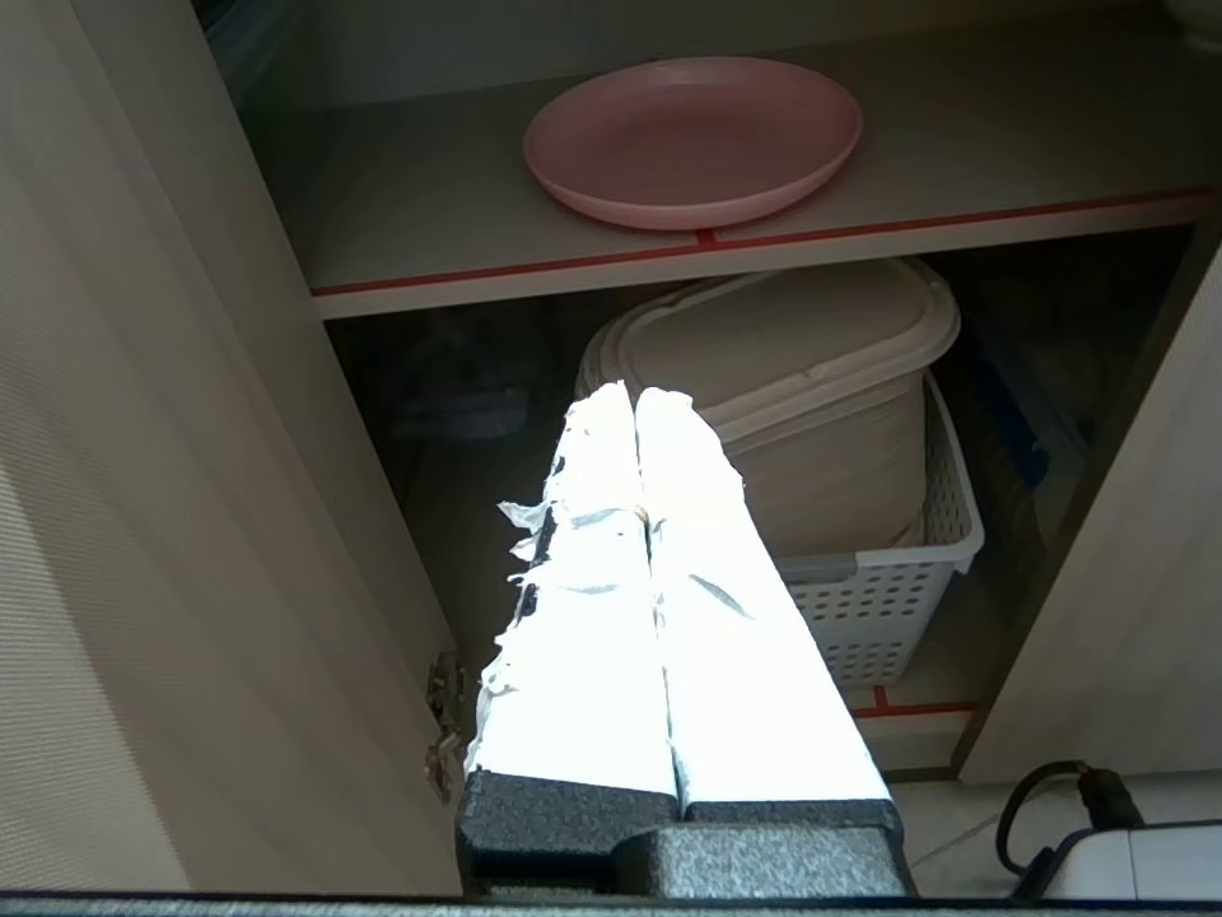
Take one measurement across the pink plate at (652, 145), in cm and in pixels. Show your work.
Physical size ≈ 19.6 cm
Opposite edges: (525, 154), (860, 132)
Size in the image = √((860 - 525)² + (154 - 132)²) = 336 px
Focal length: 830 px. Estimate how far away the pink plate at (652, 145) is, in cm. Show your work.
Depth = focal length × physical size / size in the image = 830 × 19.6 / 336 = 48.4 cm
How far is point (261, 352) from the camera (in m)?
0.376
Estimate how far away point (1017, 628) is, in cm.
52.4
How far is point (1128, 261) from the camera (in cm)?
70.2
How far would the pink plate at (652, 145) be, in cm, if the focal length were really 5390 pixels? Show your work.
Depth = focal length × physical size / size in the image = 5390 × 19.6 / 336 = 314.4 cm
